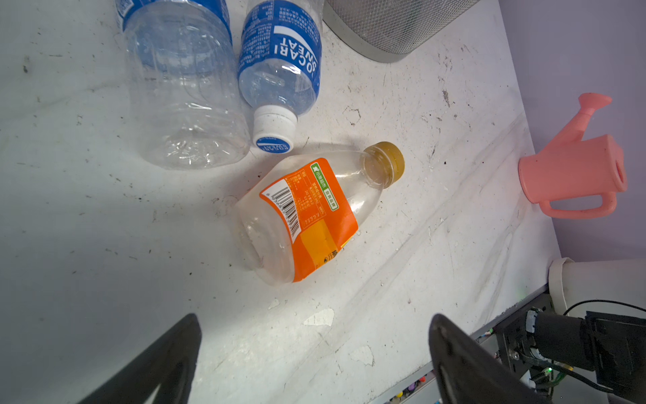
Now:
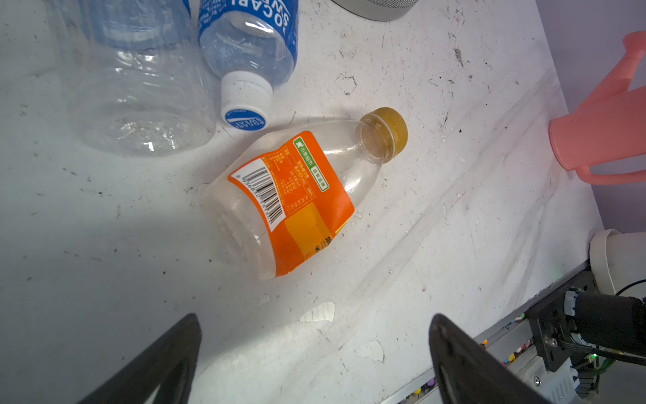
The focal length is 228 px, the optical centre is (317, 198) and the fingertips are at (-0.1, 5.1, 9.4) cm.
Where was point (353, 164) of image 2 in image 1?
[358, 187]
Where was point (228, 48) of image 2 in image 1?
[264, 85]
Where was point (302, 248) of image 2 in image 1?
[313, 259]
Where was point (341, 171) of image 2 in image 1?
[349, 194]
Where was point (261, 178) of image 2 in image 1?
[285, 197]
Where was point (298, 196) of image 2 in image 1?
[311, 213]
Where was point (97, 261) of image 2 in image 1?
[133, 259]
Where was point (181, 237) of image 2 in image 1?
[206, 242]
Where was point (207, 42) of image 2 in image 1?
[246, 78]
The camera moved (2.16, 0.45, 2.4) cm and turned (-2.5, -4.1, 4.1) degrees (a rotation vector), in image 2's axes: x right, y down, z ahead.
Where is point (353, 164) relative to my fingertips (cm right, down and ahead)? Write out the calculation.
Same point in image 1: (358, 187)
Lens distortion: small
With the camera's turn undone = (358, 187) rotated by (2.5, 4.1, -4.1) degrees = (374, 173)
Parallax in x = 374 − 353 = 21 px
Pixels from centre = 374 − 317 = 57 px
Depth = (focal length × move right − pixels from centre × move ahead) ÷ parallax = (228 × 2.16 − 57 × 2.4) ÷ 21 = (492.48 − 136.8) ÷ 21 = 355.68 ÷ 21 = 16.9 cm
Right of the camera = (x − centre x) × depth ÷ focal length = (353 − 317) × 16.9 ÷ 228 = 2.7 cm
Down from the camera = (y − centre y) × depth ÷ focal length = (164 − 198) × 16.9 ÷ 228 = -2.5 cm
From the fingertips = (right, down, depth) − fingertips = (2.7, -2.5, 16.9) − (-0.1, 5.1, 9.4) = (2.8, -7.6, 7.5) cm
Between the fingers? no
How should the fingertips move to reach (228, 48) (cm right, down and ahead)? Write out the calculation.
Same point in image 1: (264, 85)
Lens distortion: small
With the camera's turn undone = (264, 85) rotated by (2.5, 4.1, -4.1) degrees = (272, 78)
Parallax in x = 272 − 228 = 44 px
Pixels from centre = 272 − 317 = -45 px
Depth = (focal length × move right − pixels from centre × move ahead) ÷ parallax = (228 × 2.16 − (-45) × 2.4) ÷ 44 = (492.48 − (-108)) ÷ 44 = 600.48 ÷ 44 = 13.6 cm
Right of the camera ≈ -5.3 cm
Down from the camera ≈ -8.4 cm
From the fingertips = (right, down, depth) − fingertips = (-5.3, -8.4, 13.6) − (-0.1, 5.1, 9.4) = (-5.2, -13.5, 4.2) cm
Between the fingers? no
